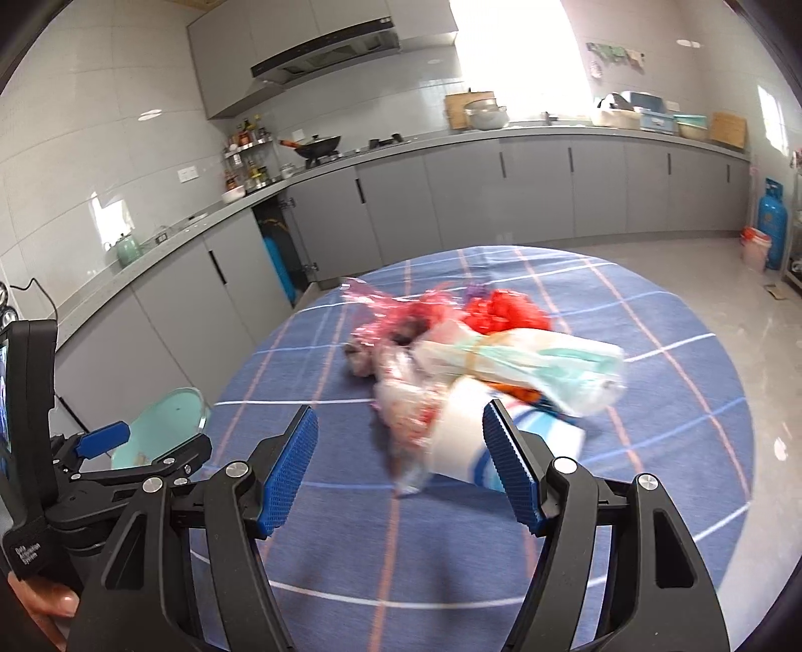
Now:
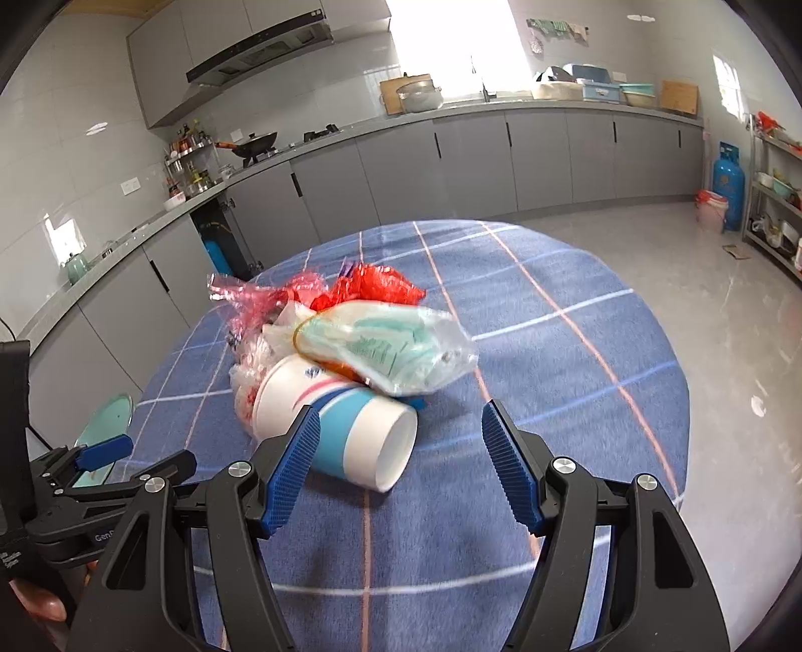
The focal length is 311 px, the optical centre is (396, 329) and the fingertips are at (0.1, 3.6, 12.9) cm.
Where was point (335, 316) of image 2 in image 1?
[516, 341]
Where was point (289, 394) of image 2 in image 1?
[473, 415]
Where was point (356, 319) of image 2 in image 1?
[542, 347]
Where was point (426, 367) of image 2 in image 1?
[595, 394]
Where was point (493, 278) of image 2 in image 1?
[603, 312]
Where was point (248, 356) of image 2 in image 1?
[394, 370]
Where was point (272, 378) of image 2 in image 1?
[452, 398]
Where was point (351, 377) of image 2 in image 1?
[523, 399]
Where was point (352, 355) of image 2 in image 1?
[540, 380]
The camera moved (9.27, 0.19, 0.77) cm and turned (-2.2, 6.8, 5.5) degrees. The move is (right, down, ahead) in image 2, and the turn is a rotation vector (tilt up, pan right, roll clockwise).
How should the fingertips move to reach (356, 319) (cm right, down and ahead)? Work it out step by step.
Match in image 1: (542, 347)
Lens distortion: too large to triangulate
Depth ≈ 17.7 cm
Right of the camera = (x − centre x) × depth / focal length = (356 − 396) × 17.7 / 311 = -2.3 cm
Down from the camera = (y − centre y) × depth / focal length = (319 − 329) × 17.7 / 311 = -0.6 cm
Offset = (right, down, depth) − fingertips = (-2.3, -0.6, 17.7) − (0.1, 3.6, 12.9) = (-2.4, -4.2, 4.8) cm
Is that point where the fingertips would close? no
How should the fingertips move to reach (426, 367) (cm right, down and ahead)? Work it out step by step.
Match in image 1: (595, 394)
Lens distortion: too large to triangulate
Depth ≈ 17.5 cm
Right of the camera = (x − centre x) × depth / focal length = (426 − 396) × 17.5 / 311 = 1.7 cm
Down from the camera = (y − centre y) × depth / focal length = (367 − 329) × 17.5 / 311 = 2.1 cm
Offset = (right, down, depth) − fingertips = (1.7, 2.1, 17.5) − (0.1, 3.6, 12.9) = (1.6, -1.5, 4.6) cm
Is that point where the fingertips would close? no
